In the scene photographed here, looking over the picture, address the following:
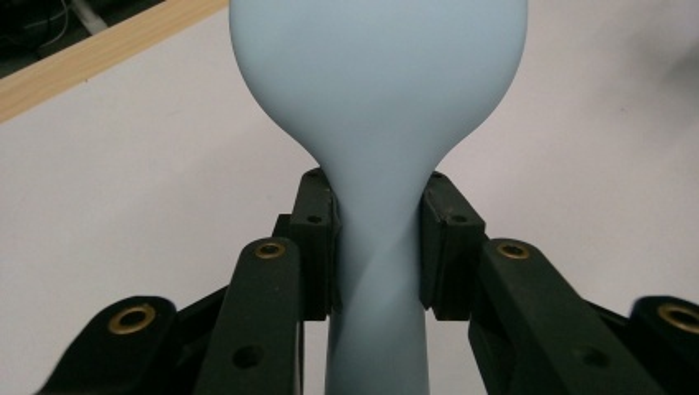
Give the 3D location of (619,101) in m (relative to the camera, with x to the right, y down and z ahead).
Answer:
(0.242, -0.087, 0.319)

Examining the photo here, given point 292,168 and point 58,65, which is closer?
point 292,168

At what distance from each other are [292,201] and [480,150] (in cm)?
15.8

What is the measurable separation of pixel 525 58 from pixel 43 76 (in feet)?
1.638

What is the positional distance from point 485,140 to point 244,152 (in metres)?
0.201

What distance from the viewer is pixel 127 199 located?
275 mm

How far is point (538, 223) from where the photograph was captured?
26.0 cm

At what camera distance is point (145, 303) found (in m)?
0.063

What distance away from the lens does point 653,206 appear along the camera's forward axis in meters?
0.266

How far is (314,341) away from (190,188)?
6.00 inches

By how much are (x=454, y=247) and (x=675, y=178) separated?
0.307 m

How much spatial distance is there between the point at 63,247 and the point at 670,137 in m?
0.484

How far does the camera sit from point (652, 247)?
250 millimetres

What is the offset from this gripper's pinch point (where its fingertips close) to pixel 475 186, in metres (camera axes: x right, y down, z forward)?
(0.088, -0.010, 0.165)

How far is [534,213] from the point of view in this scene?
26.4cm

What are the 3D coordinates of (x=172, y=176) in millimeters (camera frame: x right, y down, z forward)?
(-141, -17, 285)

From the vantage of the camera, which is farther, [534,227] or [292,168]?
[292,168]

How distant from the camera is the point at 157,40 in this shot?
40.5cm

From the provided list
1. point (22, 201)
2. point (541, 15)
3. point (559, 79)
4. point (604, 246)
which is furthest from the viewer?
point (541, 15)

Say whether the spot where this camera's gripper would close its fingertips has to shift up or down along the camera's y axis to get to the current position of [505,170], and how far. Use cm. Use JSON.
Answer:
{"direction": "up", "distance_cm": 2.4}

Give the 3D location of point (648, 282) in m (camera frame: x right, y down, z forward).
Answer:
(0.200, 0.057, 0.237)

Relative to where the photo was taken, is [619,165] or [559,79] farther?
[559,79]

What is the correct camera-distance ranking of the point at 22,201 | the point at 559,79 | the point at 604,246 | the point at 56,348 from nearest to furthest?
the point at 56,348 → the point at 604,246 → the point at 22,201 → the point at 559,79

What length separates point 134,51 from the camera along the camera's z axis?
39.6 centimetres

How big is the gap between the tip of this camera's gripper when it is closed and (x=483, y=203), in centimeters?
18.2

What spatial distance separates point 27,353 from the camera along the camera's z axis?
0.723ft

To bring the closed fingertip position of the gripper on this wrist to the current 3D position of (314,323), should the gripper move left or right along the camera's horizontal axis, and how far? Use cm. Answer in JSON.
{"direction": "left", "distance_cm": 3.2}
